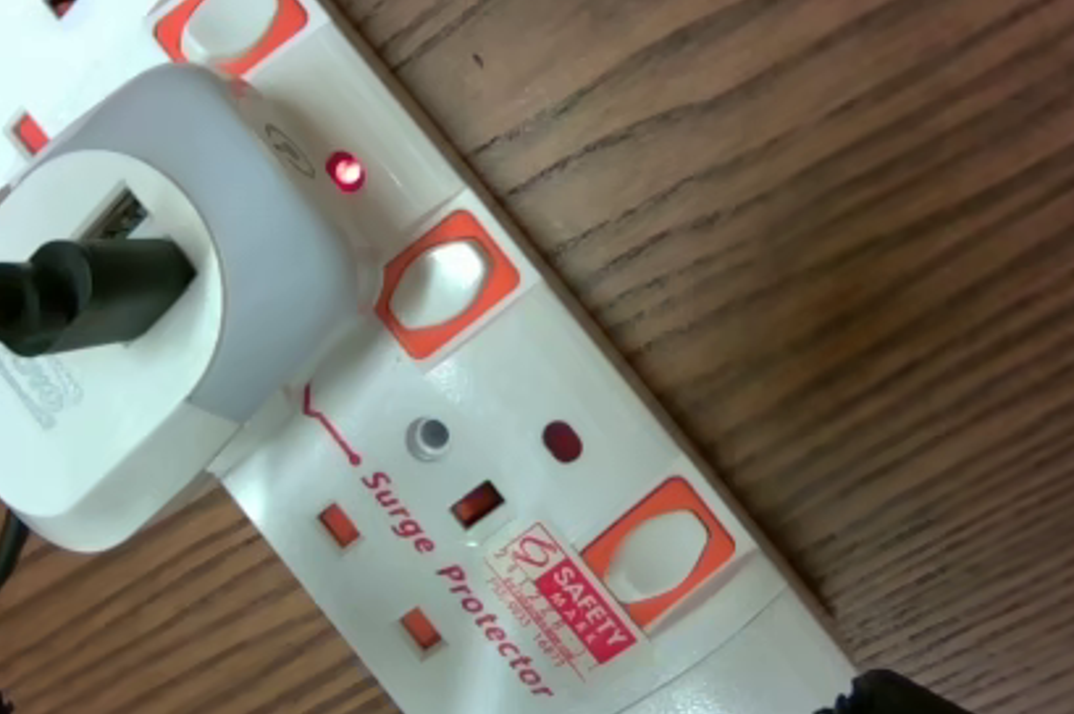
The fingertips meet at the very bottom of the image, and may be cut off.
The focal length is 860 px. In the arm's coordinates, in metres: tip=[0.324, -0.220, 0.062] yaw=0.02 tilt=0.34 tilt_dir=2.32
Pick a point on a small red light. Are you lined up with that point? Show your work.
Small red light: at (345, 166)
Spot straight below the gripper: (496, 569)
Gap right in the image ≈ -0.026 m
Gap up in the image ≈ 0.064 m
Image right, in the arm's axes = (cos(yaw), sin(yaw)) = (cos(0.02), sin(0.02)) = (1.000, 0.020)
Image up, in the arm's axes = (-sin(yaw), cos(yaw)) = (-0.020, 1.000)
Move = gap right · image right + gap up · image up = -0.026 · (1.000, 0.020) + 0.064 · (-0.020, 1.000) = (-0.027, 0.063) m
Goal = tip + move = (0.324, -0.220) + (-0.027, 0.063) = (0.297, -0.157) m
Distance to move = √((-0.027)² + 0.063²) = 0.069 m
Lined up (within 0.02 m)? 0.069 ≥ 0.02, so no
